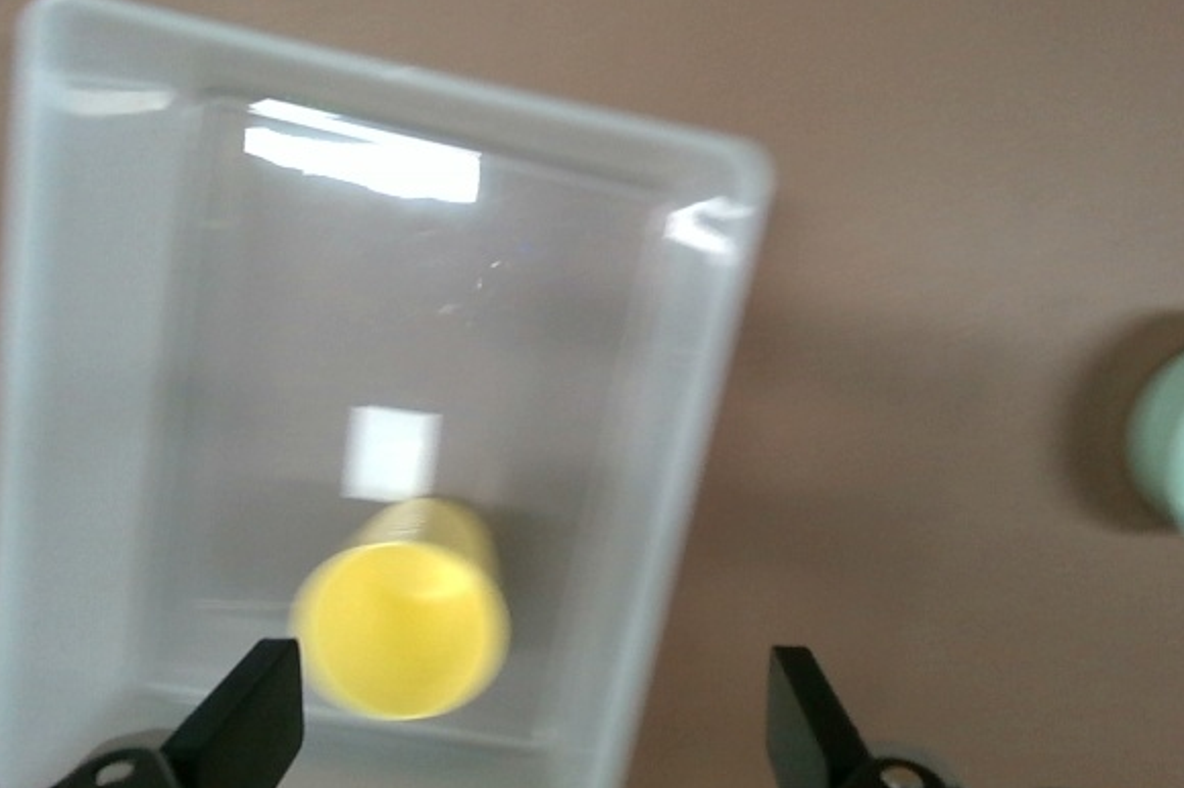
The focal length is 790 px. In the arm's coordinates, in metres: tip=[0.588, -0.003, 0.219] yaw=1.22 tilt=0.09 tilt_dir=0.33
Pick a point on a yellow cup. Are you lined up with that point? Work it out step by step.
Yellow cup: pixel (401, 625)
Spot straight below the gripper: (537, 444)
Offset right in the image ≈ -0.062 m
Offset up in the image ≈ -0.071 m
Image right, in the arm's axes = (cos(yaw), sin(yaw)) = (cos(1.22), sin(1.22)) = (0.344, 0.939)
Image up, in the arm's axes = (-sin(yaw), cos(yaw)) = (-0.939, 0.344)
Move = offset right × image right + offset up × image up = -0.062 × (0.344, 0.939) + (-0.071) × (-0.939, 0.344) = (0.045, -0.083) m
New position = tip + move = (0.588, -0.003) + (0.045, -0.083) = (0.633, -0.086) m
Length of the move = √(0.045² + (-0.083)²) = 0.094 m
Lined up (within 0.02 m)? 0.094 ≥ 0.02, so no
